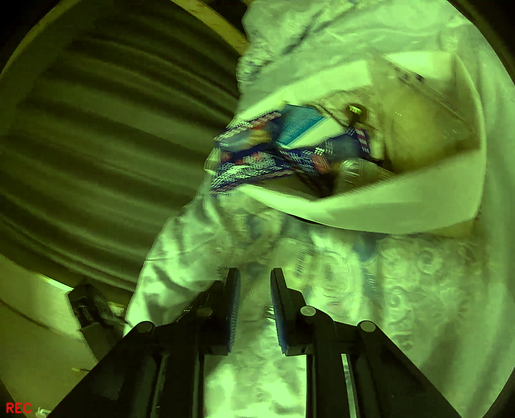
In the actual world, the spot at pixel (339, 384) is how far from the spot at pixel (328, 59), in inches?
17 in
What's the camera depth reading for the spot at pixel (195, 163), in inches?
40 in
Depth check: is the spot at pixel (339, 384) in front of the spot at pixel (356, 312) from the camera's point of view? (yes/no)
yes
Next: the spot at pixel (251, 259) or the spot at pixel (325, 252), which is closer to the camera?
the spot at pixel (325, 252)
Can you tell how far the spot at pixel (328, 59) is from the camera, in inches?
10 in
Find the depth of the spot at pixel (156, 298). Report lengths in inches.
12 in
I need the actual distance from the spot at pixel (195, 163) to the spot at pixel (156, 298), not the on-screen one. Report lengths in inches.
34 in
